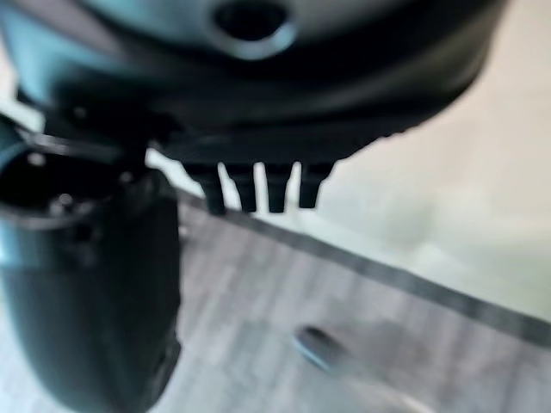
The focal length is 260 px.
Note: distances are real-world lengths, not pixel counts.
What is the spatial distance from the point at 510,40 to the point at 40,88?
0.901 feet

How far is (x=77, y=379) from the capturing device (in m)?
0.077

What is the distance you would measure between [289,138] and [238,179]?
0.062 m

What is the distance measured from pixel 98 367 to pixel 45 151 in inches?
2.45

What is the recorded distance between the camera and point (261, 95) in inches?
2.01

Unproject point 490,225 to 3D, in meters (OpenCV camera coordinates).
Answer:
(0.176, 0.009, 0.213)

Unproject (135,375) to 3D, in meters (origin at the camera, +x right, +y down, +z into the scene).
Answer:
(-0.046, 0.053, 0.086)

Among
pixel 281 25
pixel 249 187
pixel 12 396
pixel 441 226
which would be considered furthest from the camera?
pixel 12 396

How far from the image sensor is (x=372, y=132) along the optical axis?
6.3cm

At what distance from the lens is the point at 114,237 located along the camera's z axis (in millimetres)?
66

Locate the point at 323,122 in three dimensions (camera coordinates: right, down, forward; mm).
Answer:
(11, -21, 59)

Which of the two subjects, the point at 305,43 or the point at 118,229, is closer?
the point at 305,43

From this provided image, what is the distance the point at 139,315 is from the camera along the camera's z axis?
0.260 feet

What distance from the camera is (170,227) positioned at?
8.4 centimetres

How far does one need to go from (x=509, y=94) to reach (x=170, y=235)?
0.233 m

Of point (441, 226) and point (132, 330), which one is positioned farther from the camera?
point (441, 226)

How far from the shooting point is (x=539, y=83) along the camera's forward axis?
0.555 ft

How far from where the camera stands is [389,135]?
2.56 inches

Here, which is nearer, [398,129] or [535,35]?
[398,129]

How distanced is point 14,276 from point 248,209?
97 millimetres

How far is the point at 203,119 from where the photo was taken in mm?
56

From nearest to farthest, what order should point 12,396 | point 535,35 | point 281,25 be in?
1. point 281,25
2. point 535,35
3. point 12,396
